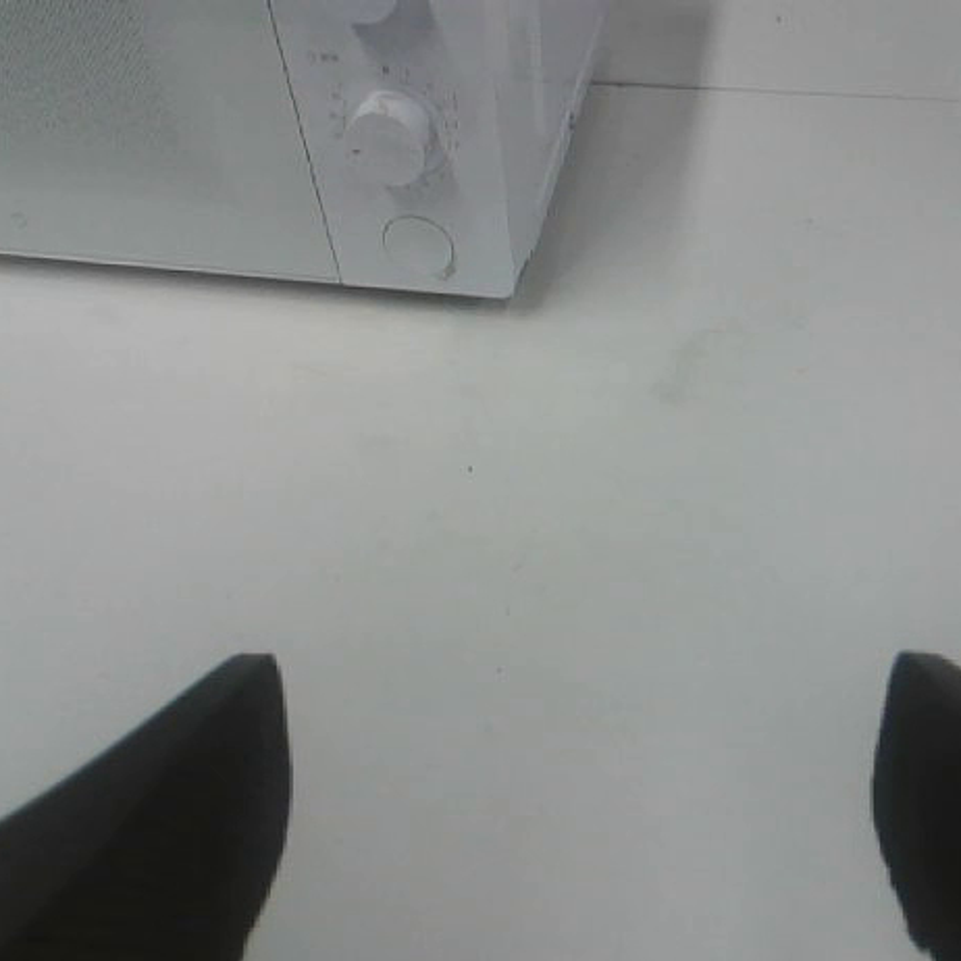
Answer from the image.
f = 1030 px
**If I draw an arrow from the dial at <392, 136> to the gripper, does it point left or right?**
right

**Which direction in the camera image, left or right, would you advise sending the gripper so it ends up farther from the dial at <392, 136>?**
right

